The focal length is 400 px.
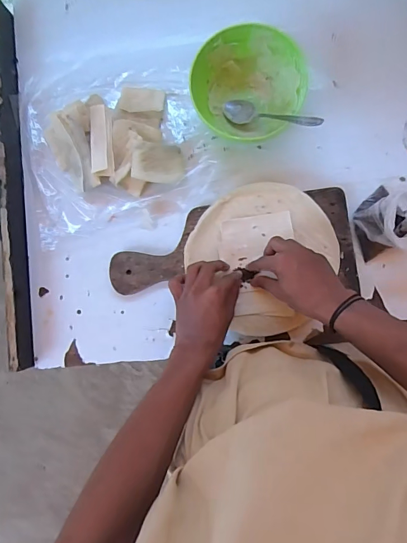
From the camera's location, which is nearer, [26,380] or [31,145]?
[31,145]

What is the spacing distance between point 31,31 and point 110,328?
0.465m

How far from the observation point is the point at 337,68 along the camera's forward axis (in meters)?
0.578

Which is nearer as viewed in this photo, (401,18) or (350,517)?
(350,517)

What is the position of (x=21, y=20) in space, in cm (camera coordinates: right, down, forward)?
(-27.4, -37.7, 59.5)

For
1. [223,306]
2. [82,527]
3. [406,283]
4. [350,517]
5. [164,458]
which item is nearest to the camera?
[350,517]

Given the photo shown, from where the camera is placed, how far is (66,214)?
595 mm

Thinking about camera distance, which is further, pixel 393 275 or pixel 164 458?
pixel 393 275

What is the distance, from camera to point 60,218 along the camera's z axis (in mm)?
593

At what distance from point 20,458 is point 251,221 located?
1.290 m

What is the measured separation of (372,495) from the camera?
259 millimetres

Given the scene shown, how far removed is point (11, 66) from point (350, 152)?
0.523 metres

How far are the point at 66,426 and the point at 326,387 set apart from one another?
1.197 meters

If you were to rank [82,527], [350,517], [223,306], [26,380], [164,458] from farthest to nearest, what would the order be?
1. [26,380]
2. [223,306]
3. [164,458]
4. [82,527]
5. [350,517]

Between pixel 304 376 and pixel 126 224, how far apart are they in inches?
13.30

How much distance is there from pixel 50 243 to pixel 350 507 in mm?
509

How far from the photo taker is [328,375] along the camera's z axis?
40.8 cm

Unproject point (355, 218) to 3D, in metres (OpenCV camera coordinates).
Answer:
(0.210, -0.074, 0.548)

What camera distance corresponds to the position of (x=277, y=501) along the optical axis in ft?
0.826

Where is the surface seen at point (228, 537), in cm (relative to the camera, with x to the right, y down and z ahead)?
(1.5, 15.8, 23.4)

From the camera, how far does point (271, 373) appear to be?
1.378 feet

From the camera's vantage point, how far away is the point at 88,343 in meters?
0.595

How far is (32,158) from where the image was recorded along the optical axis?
0.598 m
